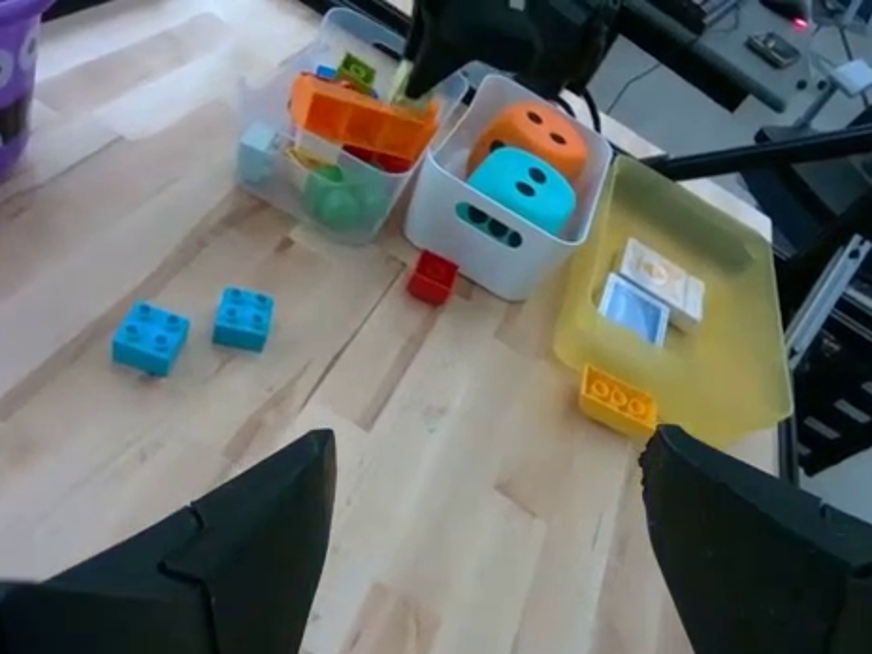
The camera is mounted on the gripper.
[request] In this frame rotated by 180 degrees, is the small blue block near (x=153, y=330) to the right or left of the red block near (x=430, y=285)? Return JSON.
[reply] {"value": "right"}
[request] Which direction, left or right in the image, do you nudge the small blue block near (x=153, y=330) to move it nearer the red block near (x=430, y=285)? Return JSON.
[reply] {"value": "right"}
